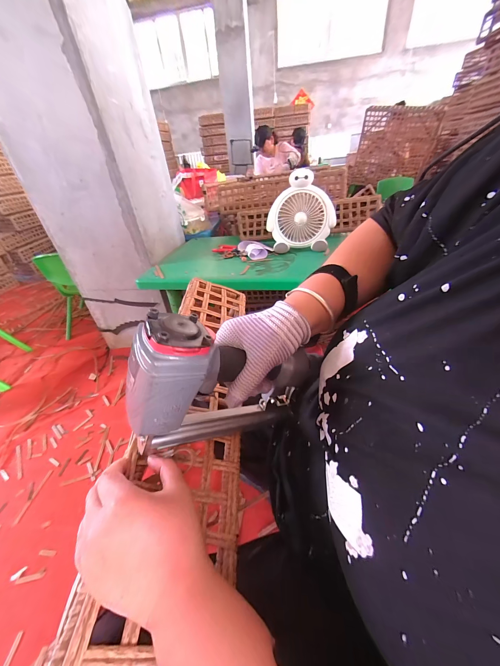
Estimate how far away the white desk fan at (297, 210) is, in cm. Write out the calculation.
Edges: (301, 167), (301, 248)
Actual span ≈ 31.0 cm
Span in pixels = 248 - 167 = 81 px
Focal length ≈ 250 px
Distance from the camera = focal length · actual span / span in pixels = 250 · 31.0 / 81 = 95.7 cm
